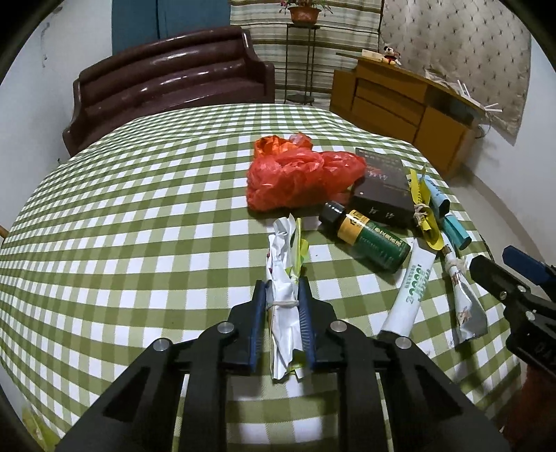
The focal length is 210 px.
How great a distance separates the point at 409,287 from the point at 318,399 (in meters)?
0.09

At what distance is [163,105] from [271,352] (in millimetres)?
1765

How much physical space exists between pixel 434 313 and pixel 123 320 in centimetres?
21.9

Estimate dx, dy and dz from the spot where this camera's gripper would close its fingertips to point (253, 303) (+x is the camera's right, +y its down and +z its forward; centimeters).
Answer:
(-1.3, -0.2, -3.3)

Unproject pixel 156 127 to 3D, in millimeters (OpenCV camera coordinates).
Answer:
(-259, -221, 349)

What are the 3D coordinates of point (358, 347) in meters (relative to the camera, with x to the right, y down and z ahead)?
(0.028, 0.040, 0.066)

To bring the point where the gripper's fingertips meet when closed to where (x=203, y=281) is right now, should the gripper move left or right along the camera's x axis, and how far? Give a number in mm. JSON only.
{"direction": "left", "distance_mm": 52}

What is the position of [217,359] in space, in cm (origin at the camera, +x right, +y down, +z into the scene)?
(-2.1, 4.2, 6.0)

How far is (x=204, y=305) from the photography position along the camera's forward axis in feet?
0.40

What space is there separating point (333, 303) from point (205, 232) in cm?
10.7

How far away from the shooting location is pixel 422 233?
0.527 ft

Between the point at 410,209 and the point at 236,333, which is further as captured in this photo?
the point at 410,209

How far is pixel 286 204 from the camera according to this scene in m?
0.16

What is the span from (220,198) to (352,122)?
1938mm

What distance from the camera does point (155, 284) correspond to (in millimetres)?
130

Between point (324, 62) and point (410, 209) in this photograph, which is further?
point (324, 62)

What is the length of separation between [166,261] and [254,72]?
2.04 metres

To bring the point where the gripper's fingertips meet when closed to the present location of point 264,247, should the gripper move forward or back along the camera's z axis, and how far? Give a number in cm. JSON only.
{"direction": "forward", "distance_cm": 2.2}

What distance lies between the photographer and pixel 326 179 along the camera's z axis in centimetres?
15.4

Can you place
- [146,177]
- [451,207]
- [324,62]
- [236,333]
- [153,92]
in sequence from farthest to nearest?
[324,62]
[153,92]
[146,177]
[451,207]
[236,333]

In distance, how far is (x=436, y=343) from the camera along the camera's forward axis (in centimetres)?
10.3

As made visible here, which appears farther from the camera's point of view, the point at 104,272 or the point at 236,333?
the point at 104,272

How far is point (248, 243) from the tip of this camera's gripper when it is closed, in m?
0.04

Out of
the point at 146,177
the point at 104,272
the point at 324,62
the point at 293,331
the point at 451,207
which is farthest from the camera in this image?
the point at 324,62

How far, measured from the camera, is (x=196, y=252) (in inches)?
5.83

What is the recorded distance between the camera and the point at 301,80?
172.8 centimetres

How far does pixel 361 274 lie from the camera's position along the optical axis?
0.455 ft
